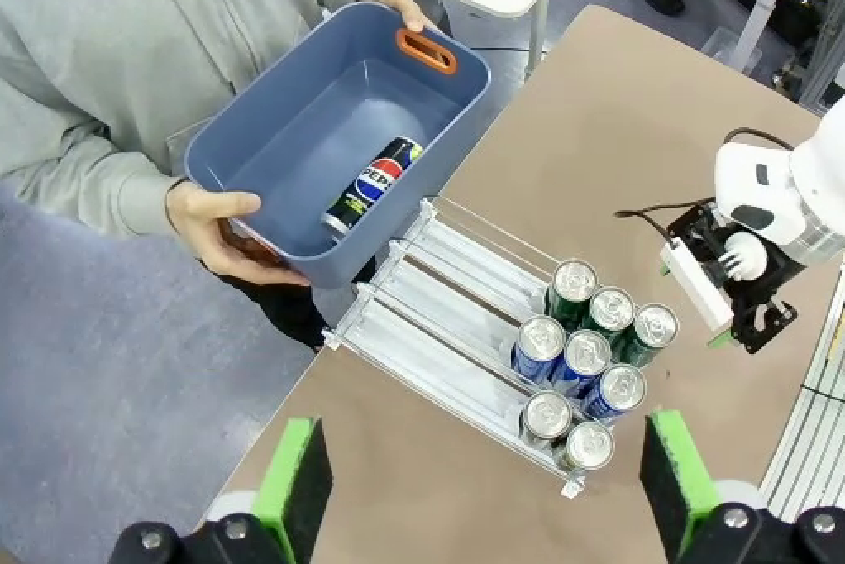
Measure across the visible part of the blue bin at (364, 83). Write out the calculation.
Actual span ≈ 29.4 cm
Edge pixels: (249, 231), (443, 37)
Apparent span = sqrt((443 - 249)^2 + (231 - 37)^2) = 274 px
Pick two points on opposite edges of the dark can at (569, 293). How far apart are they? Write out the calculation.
Actual span ≈ 4.8 cm
Edge pixels: (549, 285), (589, 301)
Apparent span = sqrt((589 - 549)^2 + (301 - 285)^2) = 43 px
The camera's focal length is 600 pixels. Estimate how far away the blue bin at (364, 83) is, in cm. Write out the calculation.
Distance from the camera = focal length * actual span / apparent span = 600 * 29.4 / 274 = 64.4 cm
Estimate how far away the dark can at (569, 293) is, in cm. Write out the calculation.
Distance from the camera = focal length * actual span / apparent span = 600 * 4.8 / 43 = 67.0 cm
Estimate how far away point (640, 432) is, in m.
0.727
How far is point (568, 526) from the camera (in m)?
0.676
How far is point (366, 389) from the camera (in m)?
0.748
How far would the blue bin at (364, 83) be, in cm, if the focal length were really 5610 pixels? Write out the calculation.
Distance from the camera = focal length * actual span / apparent span = 5610 * 29.4 / 274 = 601.9 cm
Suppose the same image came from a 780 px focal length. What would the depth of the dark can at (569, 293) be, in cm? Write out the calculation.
Distance from the camera = focal length * actual span / apparent span = 780 * 4.8 / 43 = 87.1 cm
